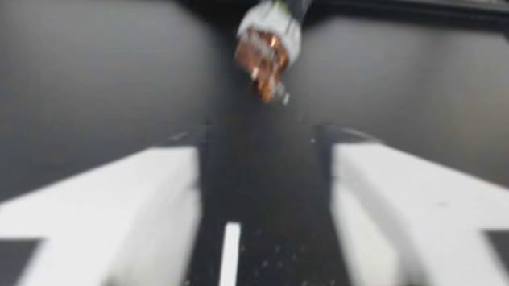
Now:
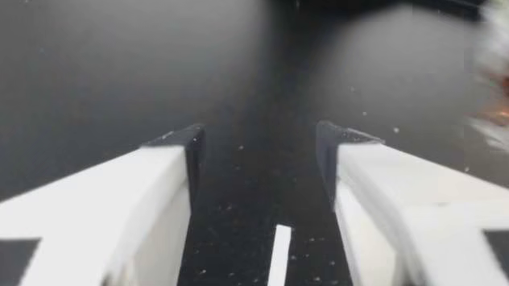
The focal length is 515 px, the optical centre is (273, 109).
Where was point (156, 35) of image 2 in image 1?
[109, 78]
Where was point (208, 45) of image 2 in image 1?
[157, 80]
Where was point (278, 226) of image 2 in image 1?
[230, 225]
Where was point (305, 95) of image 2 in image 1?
[247, 110]
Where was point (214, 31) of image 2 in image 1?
[161, 67]
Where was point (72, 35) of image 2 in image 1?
[34, 90]
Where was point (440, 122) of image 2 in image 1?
[371, 115]
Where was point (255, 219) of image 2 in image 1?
[209, 222]
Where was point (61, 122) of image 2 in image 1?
[30, 165]
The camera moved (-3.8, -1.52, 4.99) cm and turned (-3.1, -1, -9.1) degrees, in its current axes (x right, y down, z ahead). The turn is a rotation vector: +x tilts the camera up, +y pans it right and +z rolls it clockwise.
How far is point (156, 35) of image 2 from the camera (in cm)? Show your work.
Match in image 1: (109, 78)
Lens distortion: small
With the camera's turn undone = (109, 78) rotated by (3.1, 1, 9.1) degrees = (127, 25)
Shift in x = 127 - 156 = -29 px
Pixels from centre = 127 - 273 = -146 px
Depth = (focal length * move right - pixels from centre * move ahead) / shift = (515 * (-3.8) - (-146) * 4.99) / (-29) = (-1957 - (-728.54)) / (-29) = -1228.46 / (-29) = 42.4 cm
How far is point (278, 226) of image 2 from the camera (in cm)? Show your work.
Match in image 1: (230, 225)
Lens distortion: small
With the camera's turn undone = (230, 225) rotated by (3.1, 1, 9.1) degrees = (224, 189)
Shift in x = 224 - 278 = -54 px
Pixels from centre = 224 - 273 = -49 px
Depth = (focal length * move right - pixels from centre * move ahead) / shift = (515 * (-3.8) - (-49) * 4.99) / (-54) = (-1957 - (-244.51)) / (-54) = -1712.49 / (-54) = 31.7 cm
